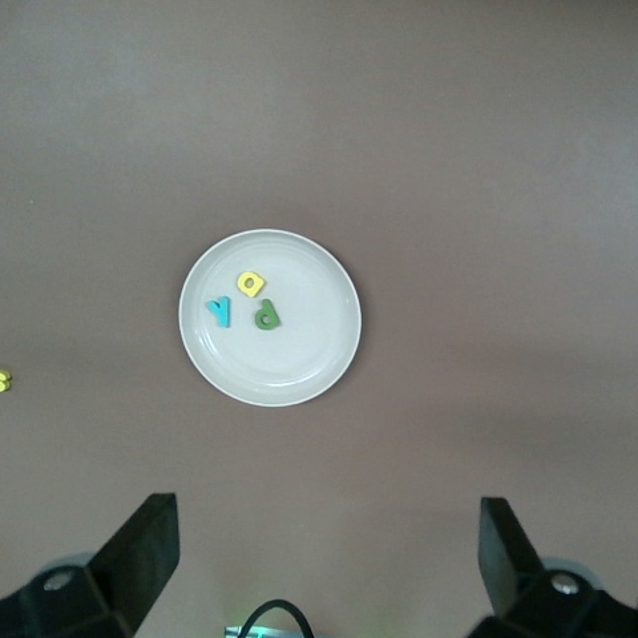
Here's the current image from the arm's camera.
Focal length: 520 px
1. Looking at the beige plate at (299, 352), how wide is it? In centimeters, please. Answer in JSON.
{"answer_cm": 20.0}
